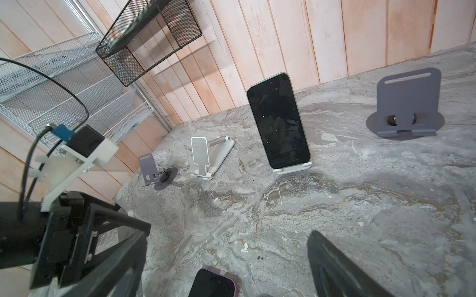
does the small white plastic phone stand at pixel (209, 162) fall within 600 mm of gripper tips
Yes
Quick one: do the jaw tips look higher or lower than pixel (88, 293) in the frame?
Higher
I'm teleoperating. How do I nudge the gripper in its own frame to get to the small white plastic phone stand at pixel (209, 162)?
Left: 38 mm, down: 127 mm, forward: 279 mm
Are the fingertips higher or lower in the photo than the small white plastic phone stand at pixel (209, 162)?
Lower
